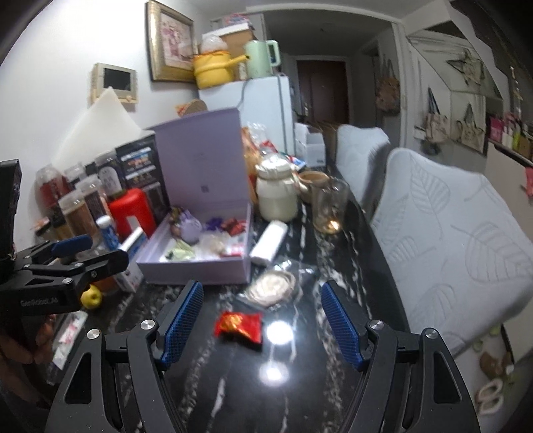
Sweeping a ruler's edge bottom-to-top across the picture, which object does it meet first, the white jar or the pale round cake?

the pale round cake

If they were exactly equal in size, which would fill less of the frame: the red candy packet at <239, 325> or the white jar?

the white jar

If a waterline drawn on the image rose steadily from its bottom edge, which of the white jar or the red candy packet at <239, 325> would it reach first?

the red candy packet

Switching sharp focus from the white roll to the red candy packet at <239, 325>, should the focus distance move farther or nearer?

nearer

